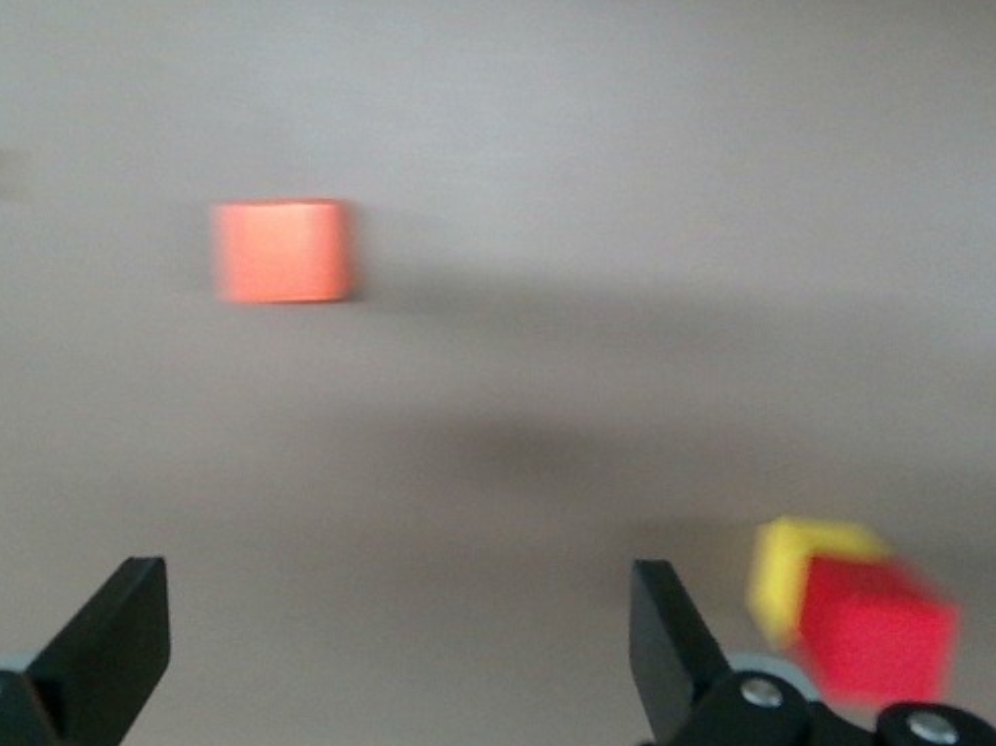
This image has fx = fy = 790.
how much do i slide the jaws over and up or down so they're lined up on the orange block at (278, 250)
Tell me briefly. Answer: Approximately 75 mm to the left and 57 mm up.
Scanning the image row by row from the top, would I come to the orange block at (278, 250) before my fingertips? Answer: Yep.
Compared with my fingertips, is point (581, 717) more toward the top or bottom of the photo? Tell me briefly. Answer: Point (581, 717) is closer to the bottom edge than the fingertips.
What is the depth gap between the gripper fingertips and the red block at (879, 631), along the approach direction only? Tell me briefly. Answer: 173 mm ahead.
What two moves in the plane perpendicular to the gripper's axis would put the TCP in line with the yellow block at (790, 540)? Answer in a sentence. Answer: To center the yellow block at (790, 540) on the tool axis, the gripper moves 193 mm to the right and 100 mm down.
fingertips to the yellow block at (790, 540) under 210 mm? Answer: nope
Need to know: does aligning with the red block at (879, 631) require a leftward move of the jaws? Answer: nope
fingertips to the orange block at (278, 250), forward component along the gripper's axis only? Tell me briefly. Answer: About 232 mm.
